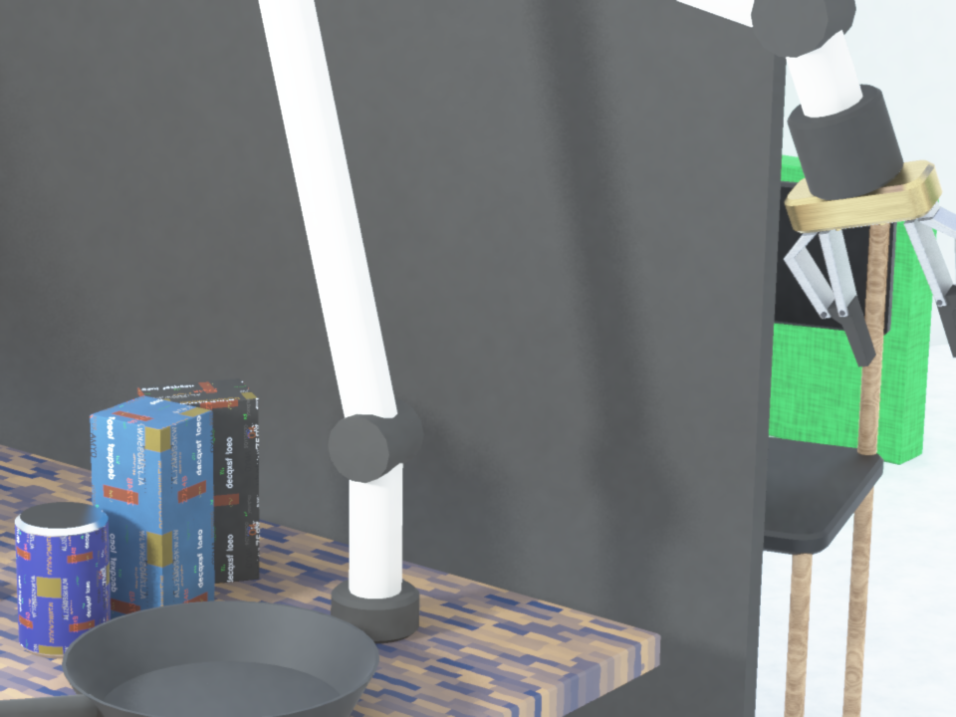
Operator: Who's farther from the camera here, the spot at 216,680 or the spot at 923,566? Reply in plain English.
Robot: The spot at 923,566 is more distant.
Operator: So how far away from us is the can @ 61,575 in this picture in cm? Reply in plain English.
Robot: Close to 211 cm.
Operator: i need the depth for the box @ 155,502
In cm, please. Reply in plain English.
Robot: The depth is 215 cm.
Operator: I want the one farther from the camera, the spot at 875,94 or the spot at 391,553. Reply in plain English.
Robot: It would be the spot at 391,553.
Operator: How far is the spot at 141,687 from me, looking through this camera in cm? Reply in plain English.
Robot: I'd say 207 cm.
Operator: Along the viewing direction, how far away is the spot at 363,663 in cm? Reply in plain English.
Robot: It's 204 cm away.
